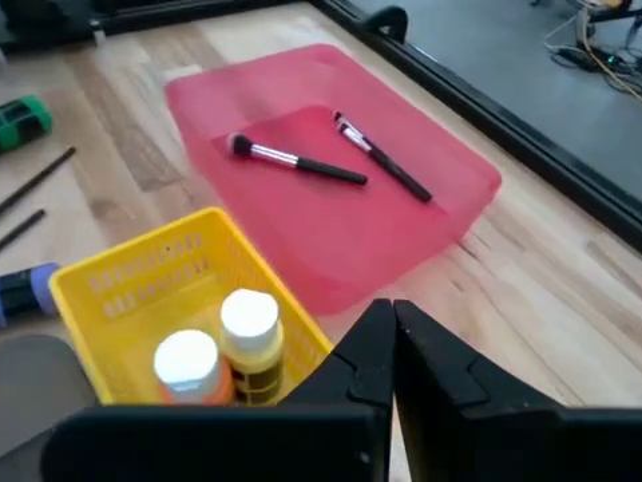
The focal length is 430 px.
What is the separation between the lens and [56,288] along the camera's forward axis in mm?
267

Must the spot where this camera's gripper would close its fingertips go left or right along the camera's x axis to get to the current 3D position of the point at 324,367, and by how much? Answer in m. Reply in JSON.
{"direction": "left", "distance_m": 0.018}

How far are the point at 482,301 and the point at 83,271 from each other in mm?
288

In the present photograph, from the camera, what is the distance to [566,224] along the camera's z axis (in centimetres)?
41.0

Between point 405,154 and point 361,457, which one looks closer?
point 361,457

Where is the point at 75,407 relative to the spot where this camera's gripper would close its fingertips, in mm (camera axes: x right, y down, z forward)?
(-164, 80, 160)

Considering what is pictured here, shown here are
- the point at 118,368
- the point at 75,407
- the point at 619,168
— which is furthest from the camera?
the point at 619,168

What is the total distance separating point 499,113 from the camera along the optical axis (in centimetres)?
49.0

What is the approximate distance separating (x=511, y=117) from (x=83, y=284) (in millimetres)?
455

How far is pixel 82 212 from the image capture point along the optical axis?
38.2cm

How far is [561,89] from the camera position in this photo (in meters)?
2.372

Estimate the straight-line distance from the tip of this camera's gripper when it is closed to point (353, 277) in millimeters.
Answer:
184

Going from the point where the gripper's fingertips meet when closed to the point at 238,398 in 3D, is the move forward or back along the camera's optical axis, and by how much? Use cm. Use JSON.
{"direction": "forward", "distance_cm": 15.1}

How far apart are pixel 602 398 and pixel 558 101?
95.82 inches

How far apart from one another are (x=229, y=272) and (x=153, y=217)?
104mm

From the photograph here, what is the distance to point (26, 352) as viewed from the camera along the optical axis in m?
0.225

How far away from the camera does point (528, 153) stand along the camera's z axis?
0.454m

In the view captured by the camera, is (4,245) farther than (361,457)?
Yes

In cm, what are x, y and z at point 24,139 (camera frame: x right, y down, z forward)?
(-27.4, -9.4, 42.2)

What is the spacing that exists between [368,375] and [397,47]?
1.951 ft

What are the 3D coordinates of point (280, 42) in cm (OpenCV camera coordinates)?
(-5.4, -27.1, 59.9)

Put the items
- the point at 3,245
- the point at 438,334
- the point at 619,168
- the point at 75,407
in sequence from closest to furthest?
the point at 438,334 < the point at 75,407 < the point at 3,245 < the point at 619,168

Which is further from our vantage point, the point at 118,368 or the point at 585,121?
the point at 585,121

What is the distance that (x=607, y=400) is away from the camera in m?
0.299

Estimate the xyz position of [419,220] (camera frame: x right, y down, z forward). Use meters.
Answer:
(0.092, -0.019, 0.401)

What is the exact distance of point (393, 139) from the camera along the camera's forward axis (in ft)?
1.432
